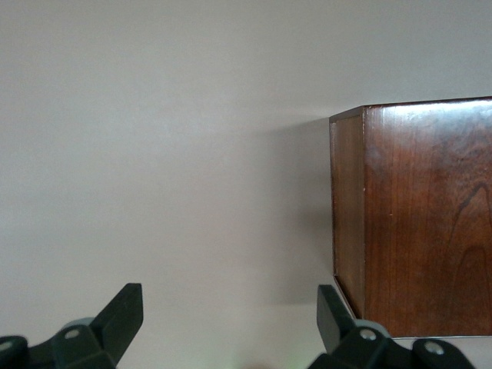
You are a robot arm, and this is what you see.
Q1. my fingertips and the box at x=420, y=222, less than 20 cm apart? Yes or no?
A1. No

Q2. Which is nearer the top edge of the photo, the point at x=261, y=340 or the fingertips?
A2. The fingertips

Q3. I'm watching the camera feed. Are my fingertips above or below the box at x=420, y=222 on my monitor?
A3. Below

